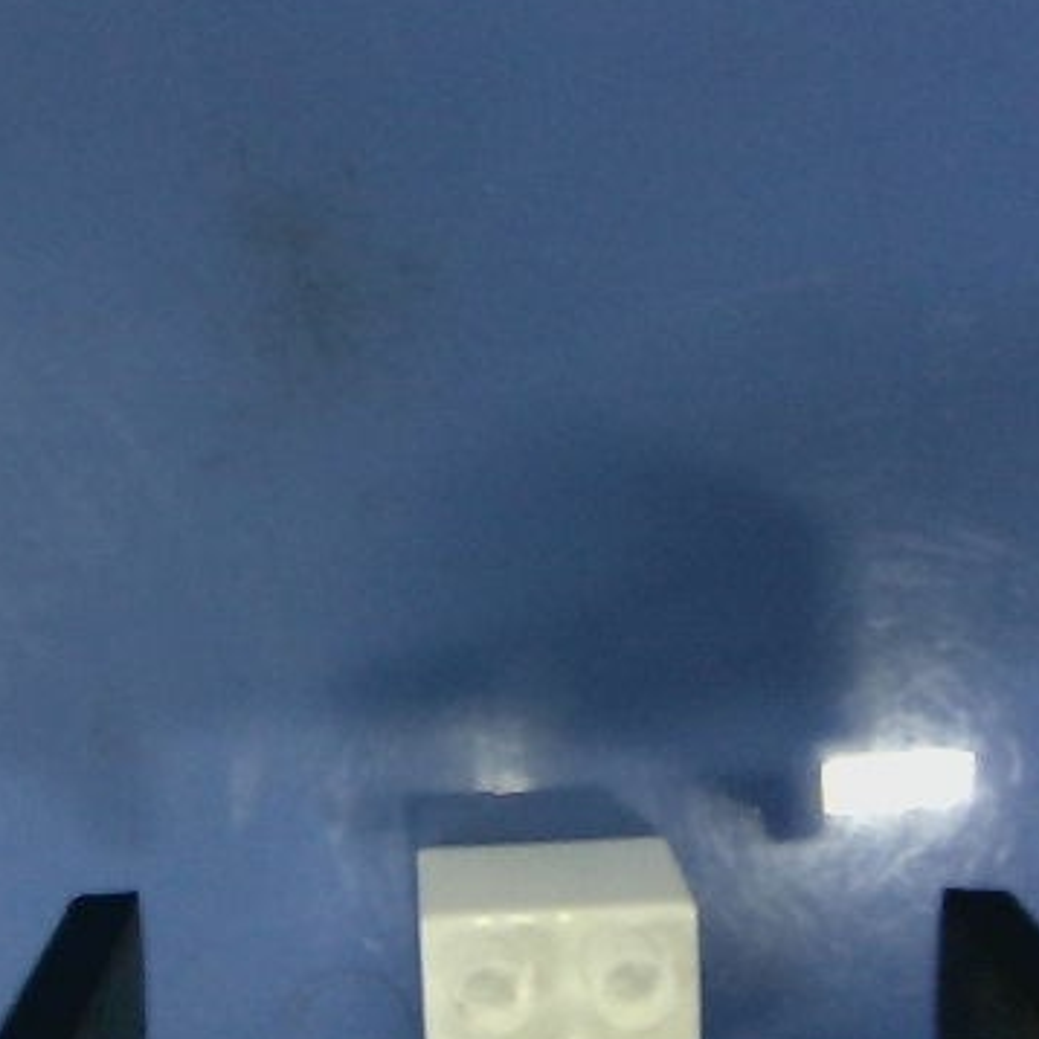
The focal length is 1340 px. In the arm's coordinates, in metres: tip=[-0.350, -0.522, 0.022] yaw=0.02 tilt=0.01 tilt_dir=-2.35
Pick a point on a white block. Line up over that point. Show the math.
White block: pixel (561, 947)
Spot straight below the gripper: (546, 911)
Gap right in the image: about 0.002 m
Gap up in the image: about -0.005 m
Image right, in the arm's axes = (cos(yaw), sin(yaw)) = (cos(0.02), sin(0.02)) = (1.000, 0.020)
Image up, in the arm's axes = (-sin(yaw), cos(yaw)) = (-0.020, 1.000)
Move = gap right * image right + gap up * image up = 0.002 * (1.000, 0.020) + (-0.005) * (-0.020, 1.000) = (0.002, -0.005) m
Target = tip + move = (-0.350, -0.522) + (0.002, -0.005) = (-0.348, -0.527) m
Distance to move = sqrt(0.002^2 + (-0.005)^2) = 0.005 m
Lined up before the move (within 0.02 m)? 0.005 < 0.02, so yes
